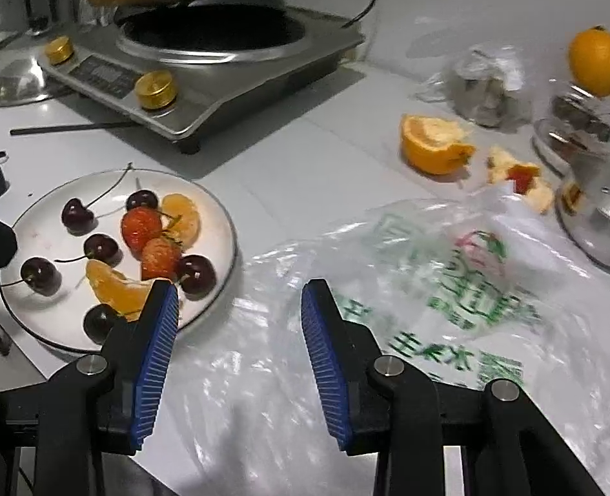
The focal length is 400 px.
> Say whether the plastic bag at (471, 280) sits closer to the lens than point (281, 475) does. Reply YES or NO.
NO.
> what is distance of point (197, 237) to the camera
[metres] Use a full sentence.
Point (197, 237) lies at roughly 0.315 metres from the camera.
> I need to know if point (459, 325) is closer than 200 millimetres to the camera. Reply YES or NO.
NO.
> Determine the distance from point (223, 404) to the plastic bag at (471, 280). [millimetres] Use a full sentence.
As the crow flies, point (223, 404) to the plastic bag at (471, 280) is 228 millimetres.
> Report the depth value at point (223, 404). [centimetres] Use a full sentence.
Point (223, 404) sits 23.3 centimetres from the camera.
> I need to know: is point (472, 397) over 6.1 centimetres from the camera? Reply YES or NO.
YES.
